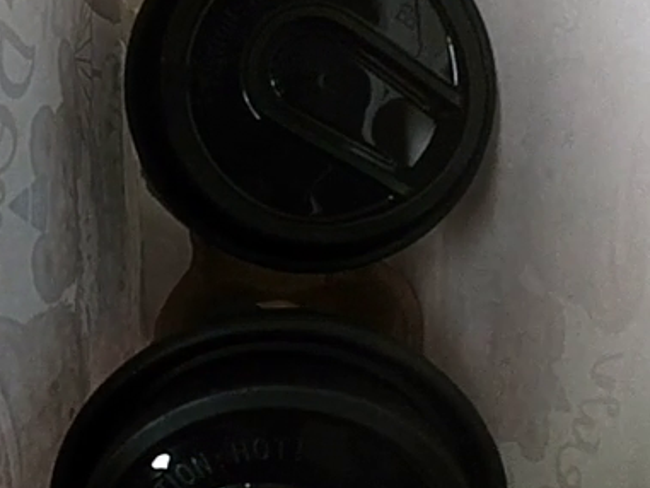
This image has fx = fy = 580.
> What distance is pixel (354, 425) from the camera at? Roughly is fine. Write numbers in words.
Three inches.
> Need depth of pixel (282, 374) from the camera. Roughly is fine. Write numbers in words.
Three inches.
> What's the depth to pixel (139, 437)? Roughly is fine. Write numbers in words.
Three inches.
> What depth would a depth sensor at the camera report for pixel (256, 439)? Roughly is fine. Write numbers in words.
Three inches.
